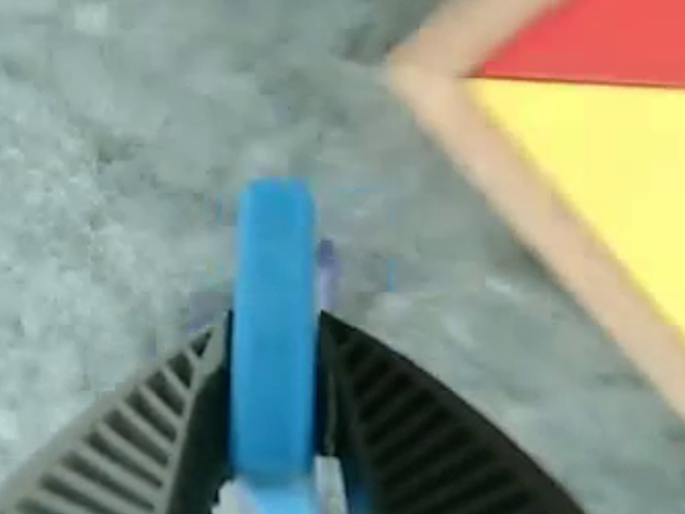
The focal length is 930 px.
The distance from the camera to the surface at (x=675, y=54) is 0.159 meters.
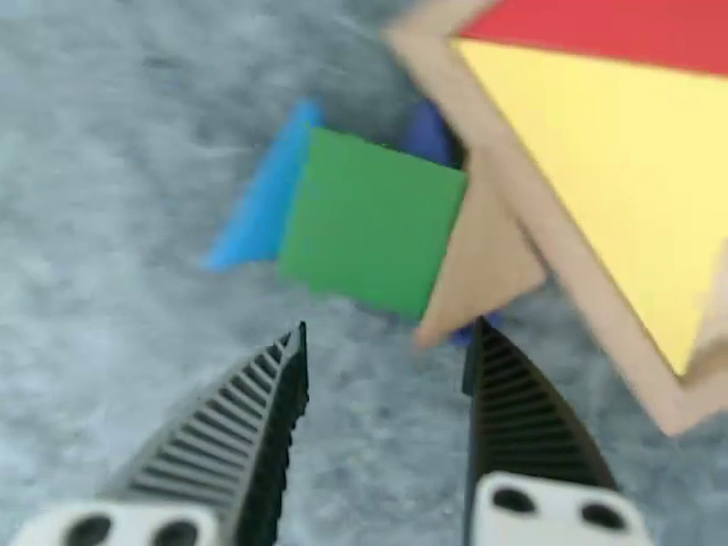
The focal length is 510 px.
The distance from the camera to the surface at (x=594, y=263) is 0.124 meters.
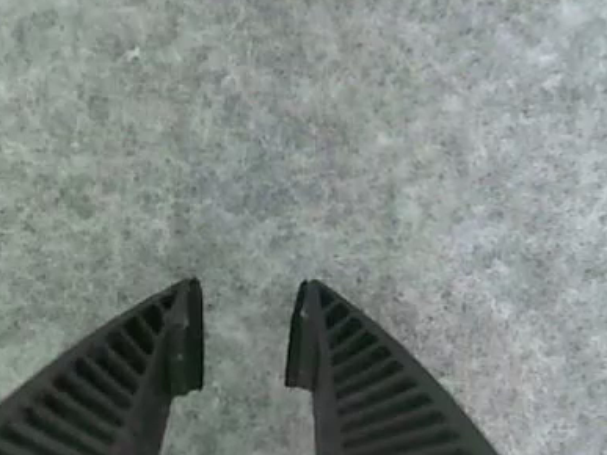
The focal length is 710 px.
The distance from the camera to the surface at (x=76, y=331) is 0.130 meters.
